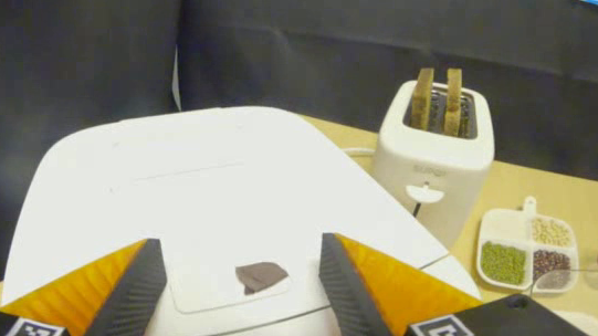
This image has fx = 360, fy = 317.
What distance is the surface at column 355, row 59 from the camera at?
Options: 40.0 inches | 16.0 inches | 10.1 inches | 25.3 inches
25.3 inches
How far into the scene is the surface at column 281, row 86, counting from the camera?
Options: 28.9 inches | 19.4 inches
28.9 inches
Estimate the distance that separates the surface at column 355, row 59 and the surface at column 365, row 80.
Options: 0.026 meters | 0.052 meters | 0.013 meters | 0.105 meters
0.052 meters
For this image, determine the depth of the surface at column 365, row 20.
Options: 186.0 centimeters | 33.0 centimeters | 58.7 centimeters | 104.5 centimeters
58.7 centimeters
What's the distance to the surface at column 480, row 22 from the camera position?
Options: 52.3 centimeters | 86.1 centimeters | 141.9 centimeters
52.3 centimeters
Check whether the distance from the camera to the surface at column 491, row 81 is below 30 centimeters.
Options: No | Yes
No
